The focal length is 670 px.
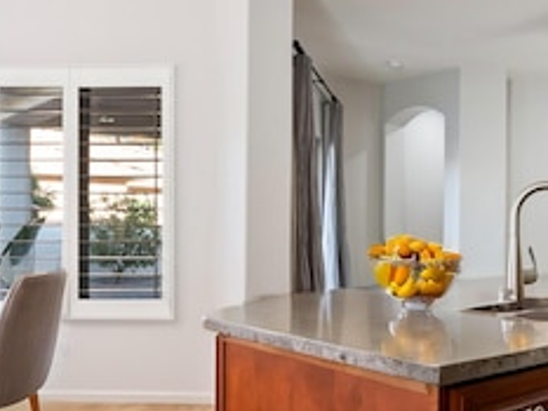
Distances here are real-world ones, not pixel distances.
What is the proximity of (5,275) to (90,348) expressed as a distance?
2.34 ft

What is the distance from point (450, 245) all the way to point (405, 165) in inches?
85.8

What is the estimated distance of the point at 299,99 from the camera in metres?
4.63

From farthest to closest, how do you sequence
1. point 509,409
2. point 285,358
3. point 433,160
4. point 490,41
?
point 433,160
point 490,41
point 285,358
point 509,409

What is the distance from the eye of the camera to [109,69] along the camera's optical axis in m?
4.44

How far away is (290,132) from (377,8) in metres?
1.41

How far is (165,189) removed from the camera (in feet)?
14.3

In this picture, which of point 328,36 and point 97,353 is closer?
point 97,353

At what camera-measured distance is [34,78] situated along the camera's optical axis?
454cm

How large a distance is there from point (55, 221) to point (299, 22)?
225cm

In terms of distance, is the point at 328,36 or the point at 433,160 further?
the point at 433,160

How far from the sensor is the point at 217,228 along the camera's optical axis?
4213 mm

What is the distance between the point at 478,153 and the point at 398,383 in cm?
579

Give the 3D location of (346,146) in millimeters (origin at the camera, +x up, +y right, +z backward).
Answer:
(652, 850, -7498)

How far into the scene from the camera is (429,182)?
9122 millimetres

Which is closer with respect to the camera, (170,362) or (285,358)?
(285,358)

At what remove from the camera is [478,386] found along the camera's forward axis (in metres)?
1.19

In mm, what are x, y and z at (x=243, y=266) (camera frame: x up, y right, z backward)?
(-338, -142, -3772)

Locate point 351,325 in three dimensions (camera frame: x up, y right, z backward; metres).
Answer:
(-0.29, 0.19, -1.60)

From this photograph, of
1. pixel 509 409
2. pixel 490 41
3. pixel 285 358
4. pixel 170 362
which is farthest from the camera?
pixel 490 41

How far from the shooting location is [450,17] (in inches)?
192

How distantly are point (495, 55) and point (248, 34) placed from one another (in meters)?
3.12

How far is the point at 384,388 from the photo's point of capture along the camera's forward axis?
49.5 inches
